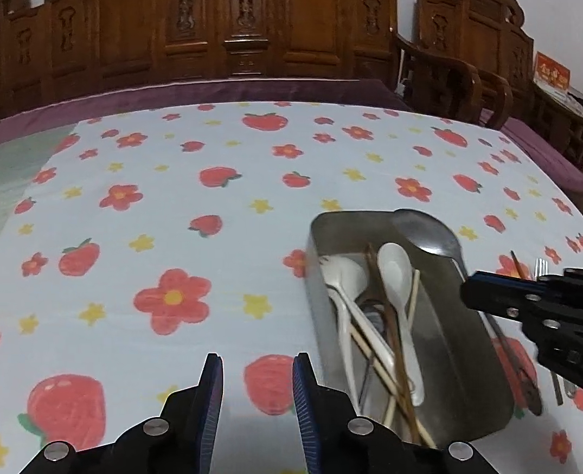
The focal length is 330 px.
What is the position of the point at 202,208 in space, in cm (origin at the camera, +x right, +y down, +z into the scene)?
(-10.0, -3.4, 36.9)

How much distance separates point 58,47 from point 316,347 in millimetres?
1451

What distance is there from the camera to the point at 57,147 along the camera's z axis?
0.49 metres

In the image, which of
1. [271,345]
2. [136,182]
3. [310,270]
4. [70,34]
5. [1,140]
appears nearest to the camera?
[271,345]

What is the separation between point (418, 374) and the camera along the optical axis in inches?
9.04

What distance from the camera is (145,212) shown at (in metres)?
0.36

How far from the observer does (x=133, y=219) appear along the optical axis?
1.142 ft

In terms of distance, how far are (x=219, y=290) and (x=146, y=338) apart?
0.08 meters

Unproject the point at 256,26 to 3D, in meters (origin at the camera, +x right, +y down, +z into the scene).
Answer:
(-0.107, -0.800, 1.073)

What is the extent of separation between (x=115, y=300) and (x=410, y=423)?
268mm

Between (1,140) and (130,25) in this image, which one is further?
(130,25)

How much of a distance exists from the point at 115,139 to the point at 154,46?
0.80m

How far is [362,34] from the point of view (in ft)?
3.72

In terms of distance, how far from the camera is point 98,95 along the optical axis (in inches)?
40.22

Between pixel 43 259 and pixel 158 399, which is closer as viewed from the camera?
pixel 158 399

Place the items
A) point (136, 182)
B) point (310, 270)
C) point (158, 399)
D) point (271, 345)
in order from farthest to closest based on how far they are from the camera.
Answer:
1. point (136, 182)
2. point (310, 270)
3. point (271, 345)
4. point (158, 399)

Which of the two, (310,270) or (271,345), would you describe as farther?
(310,270)

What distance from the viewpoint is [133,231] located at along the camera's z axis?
334mm

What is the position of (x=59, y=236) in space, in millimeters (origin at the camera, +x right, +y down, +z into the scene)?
(-267, -8, 320)

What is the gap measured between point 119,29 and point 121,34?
1.04 inches

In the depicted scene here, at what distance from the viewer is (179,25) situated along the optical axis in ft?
3.35

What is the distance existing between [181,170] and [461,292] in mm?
372

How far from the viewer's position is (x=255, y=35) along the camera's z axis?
1.09 metres
